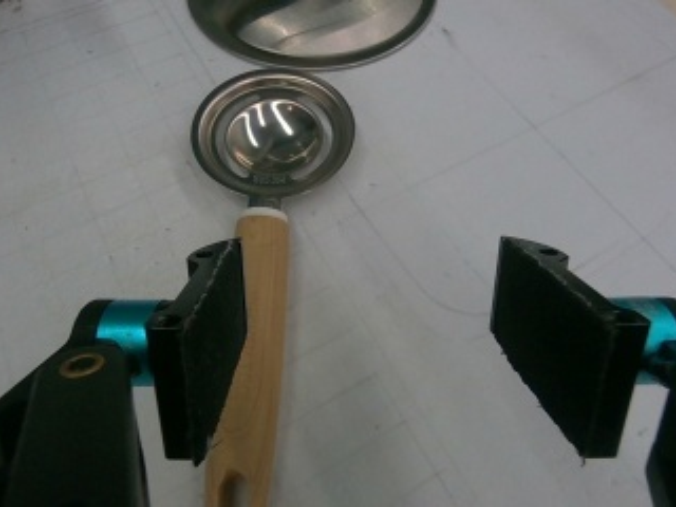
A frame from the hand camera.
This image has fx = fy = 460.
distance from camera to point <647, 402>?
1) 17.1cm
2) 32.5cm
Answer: 1)
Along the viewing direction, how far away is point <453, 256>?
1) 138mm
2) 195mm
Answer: 2)
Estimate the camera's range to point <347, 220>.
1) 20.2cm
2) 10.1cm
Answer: 1)
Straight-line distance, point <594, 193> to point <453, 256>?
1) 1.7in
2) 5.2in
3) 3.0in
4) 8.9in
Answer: 3)
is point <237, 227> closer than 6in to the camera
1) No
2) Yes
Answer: 1)
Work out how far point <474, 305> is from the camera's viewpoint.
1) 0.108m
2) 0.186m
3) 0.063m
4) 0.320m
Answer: 2)
